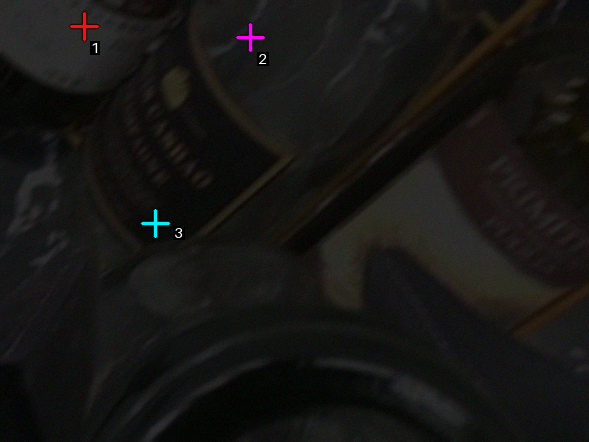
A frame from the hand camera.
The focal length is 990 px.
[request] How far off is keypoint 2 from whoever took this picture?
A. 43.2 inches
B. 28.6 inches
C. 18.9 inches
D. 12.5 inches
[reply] D. 12.5 inches
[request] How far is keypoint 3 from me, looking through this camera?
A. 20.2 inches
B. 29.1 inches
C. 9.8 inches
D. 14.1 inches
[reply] D. 14.1 inches
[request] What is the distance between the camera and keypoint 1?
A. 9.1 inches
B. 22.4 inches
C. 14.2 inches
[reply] C. 14.2 inches
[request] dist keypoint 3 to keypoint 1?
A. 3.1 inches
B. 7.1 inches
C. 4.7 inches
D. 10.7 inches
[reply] A. 3.1 inches
